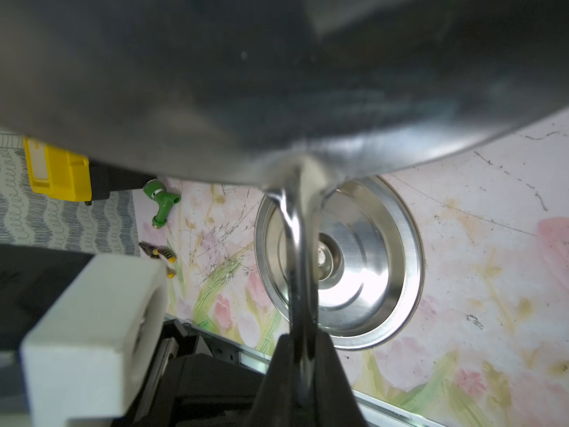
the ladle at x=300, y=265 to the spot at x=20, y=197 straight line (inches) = 28.5
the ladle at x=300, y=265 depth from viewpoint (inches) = 3.7
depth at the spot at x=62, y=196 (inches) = 18.5
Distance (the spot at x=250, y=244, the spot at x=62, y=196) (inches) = 14.1
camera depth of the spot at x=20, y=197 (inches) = 21.5
